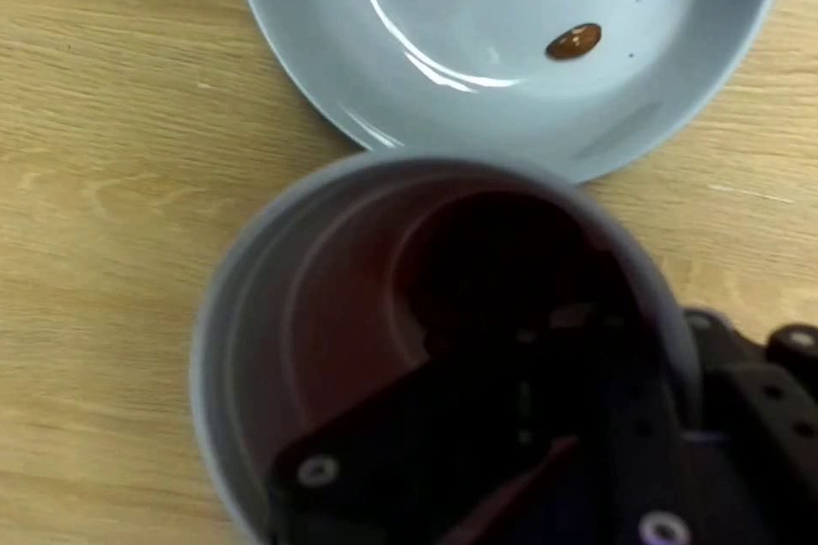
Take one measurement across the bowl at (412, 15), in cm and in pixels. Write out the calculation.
True size ≈ 15.9 cm
Edge pixels: (276, 54), (744, 54)
Apparent size = 744 - 276 = 468 px
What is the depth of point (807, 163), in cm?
29.6
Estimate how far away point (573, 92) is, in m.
0.271
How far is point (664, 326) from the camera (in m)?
0.127
